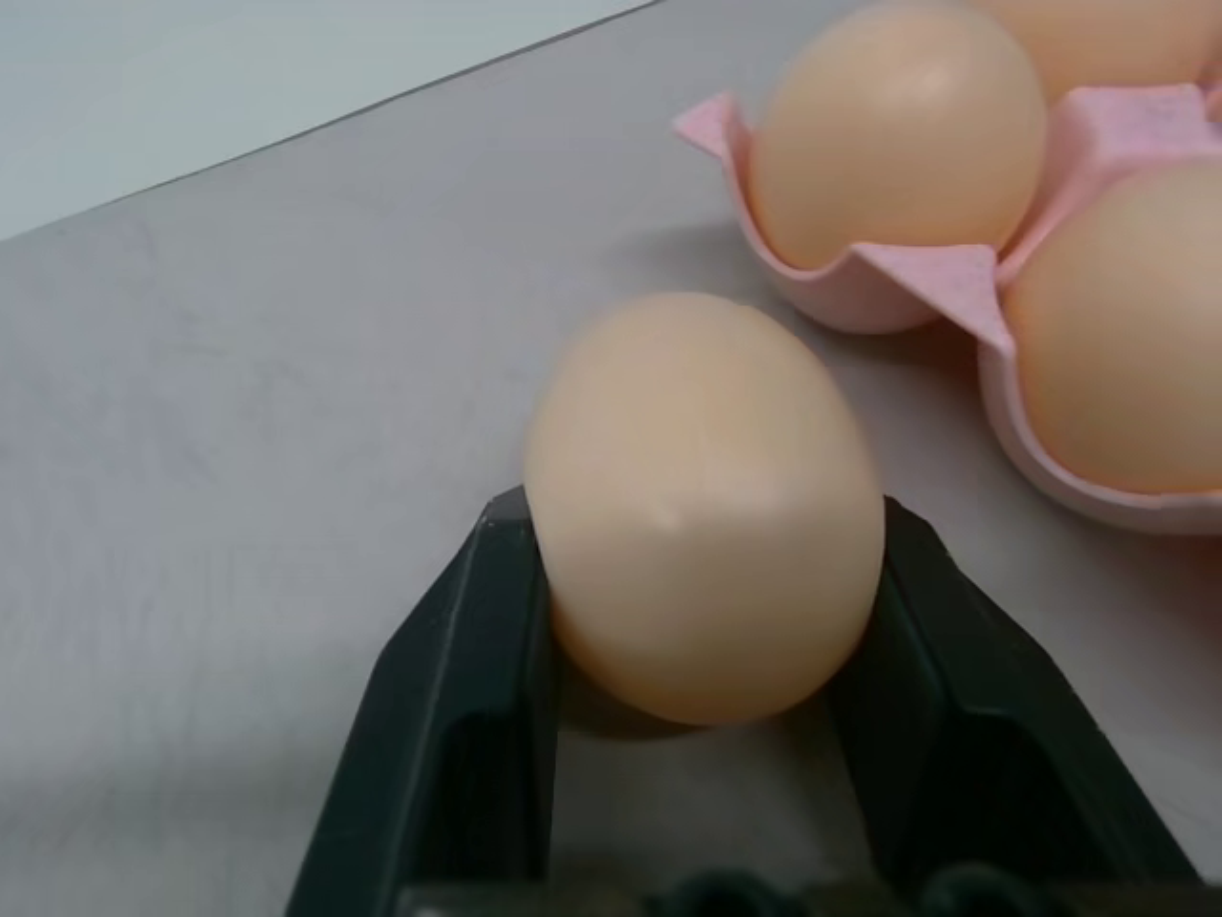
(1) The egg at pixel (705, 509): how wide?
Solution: 35 millimeters.
